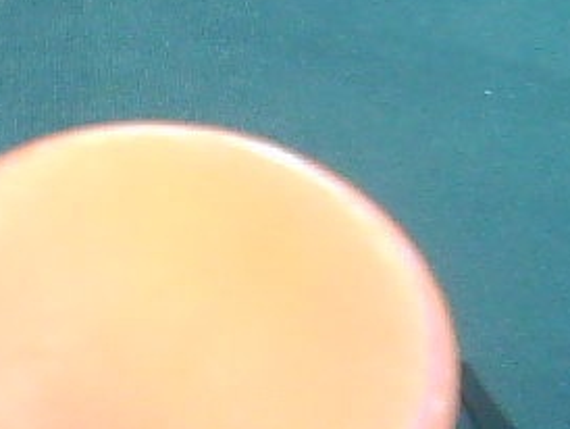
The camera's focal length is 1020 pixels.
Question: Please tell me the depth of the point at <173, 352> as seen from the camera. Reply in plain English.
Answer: In camera coordinates, the point at <173, 352> has a depth of 8.2 cm.

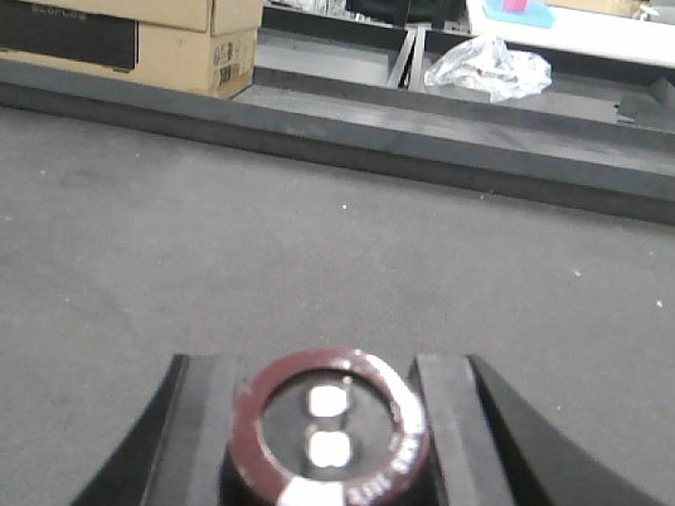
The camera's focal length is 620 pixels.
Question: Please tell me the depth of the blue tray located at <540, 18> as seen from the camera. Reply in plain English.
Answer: In camera coordinates, the blue tray located at <540, 18> has a depth of 211.3 cm.

